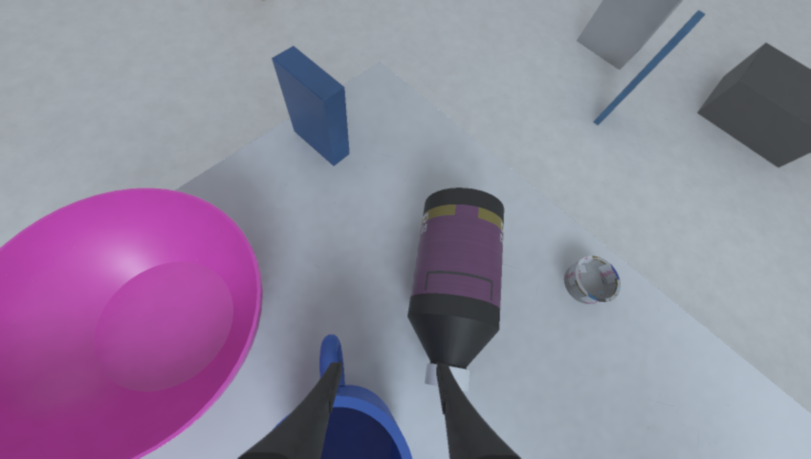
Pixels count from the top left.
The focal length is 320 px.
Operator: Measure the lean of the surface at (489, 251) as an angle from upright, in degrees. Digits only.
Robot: 64
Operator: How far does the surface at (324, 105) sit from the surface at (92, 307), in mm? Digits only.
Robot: 227
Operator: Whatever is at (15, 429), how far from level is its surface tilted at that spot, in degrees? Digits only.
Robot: 66
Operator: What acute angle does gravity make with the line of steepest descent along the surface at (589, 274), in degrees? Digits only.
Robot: 90
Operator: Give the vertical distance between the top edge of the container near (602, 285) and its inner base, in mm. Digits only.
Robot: 16
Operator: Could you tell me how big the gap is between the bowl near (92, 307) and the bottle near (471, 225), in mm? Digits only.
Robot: 99
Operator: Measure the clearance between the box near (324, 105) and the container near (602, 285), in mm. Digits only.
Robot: 236
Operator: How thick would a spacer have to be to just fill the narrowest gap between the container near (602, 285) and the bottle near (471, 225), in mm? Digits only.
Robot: 74
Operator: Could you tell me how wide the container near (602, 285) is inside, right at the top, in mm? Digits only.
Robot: 36
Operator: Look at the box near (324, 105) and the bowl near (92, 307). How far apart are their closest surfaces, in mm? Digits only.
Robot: 103
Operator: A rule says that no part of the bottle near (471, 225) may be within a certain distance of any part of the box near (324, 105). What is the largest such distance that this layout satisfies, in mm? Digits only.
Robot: 96
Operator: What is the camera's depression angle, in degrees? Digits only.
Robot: 66
